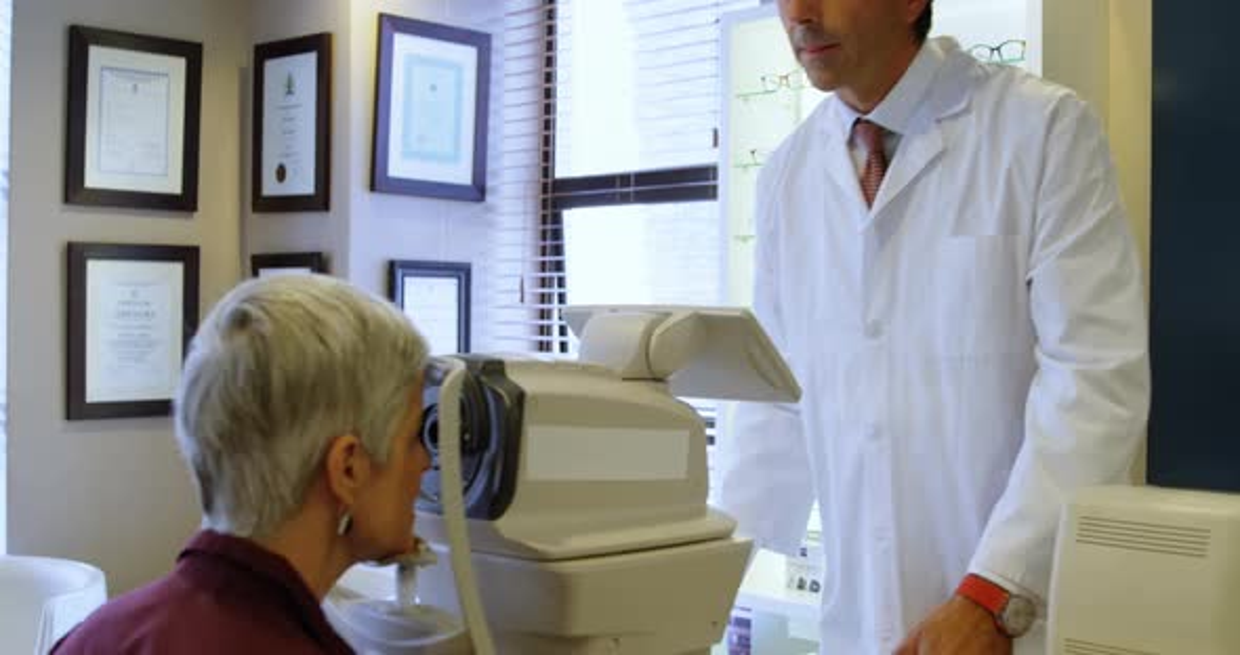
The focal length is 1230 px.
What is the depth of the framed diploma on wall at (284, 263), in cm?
312.9
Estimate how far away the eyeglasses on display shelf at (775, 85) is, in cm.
262.1
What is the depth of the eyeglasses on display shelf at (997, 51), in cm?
223.2
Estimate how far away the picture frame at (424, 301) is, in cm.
317.0
